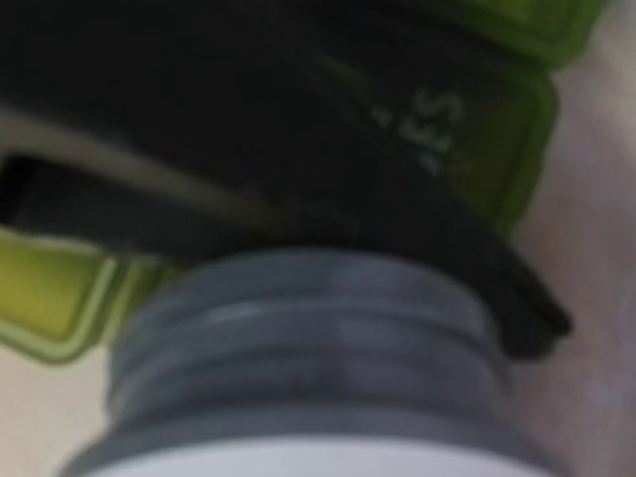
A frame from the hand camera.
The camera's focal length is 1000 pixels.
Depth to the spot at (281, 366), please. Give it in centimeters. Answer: 8.1 centimetres.
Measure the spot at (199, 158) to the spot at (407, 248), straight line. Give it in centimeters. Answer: 2.4 centimetres.
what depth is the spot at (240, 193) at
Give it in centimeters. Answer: 8.1 centimetres.
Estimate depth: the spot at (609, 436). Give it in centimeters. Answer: 14.1 centimetres.
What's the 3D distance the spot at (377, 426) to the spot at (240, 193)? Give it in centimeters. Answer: 2.2 centimetres.
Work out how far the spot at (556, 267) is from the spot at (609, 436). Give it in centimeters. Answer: 2.6 centimetres.
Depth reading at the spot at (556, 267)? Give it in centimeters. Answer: 14.4 centimetres.
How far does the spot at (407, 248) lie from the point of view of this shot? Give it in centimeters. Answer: 9.1 centimetres.
